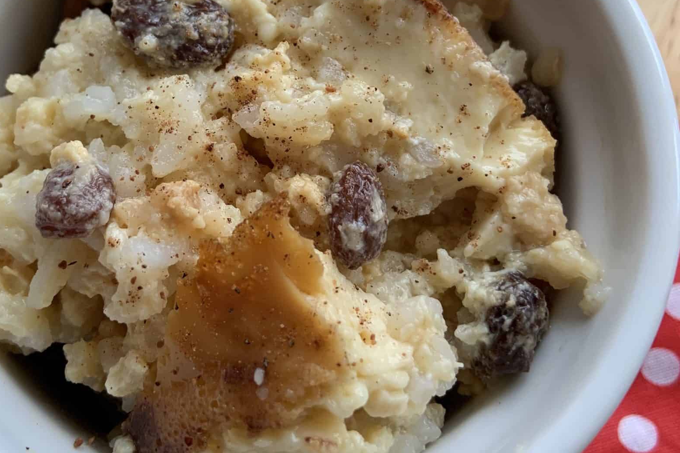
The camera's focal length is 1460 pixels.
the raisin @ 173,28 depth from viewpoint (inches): 7.1
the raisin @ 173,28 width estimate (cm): 0.8
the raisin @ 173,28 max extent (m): 0.015
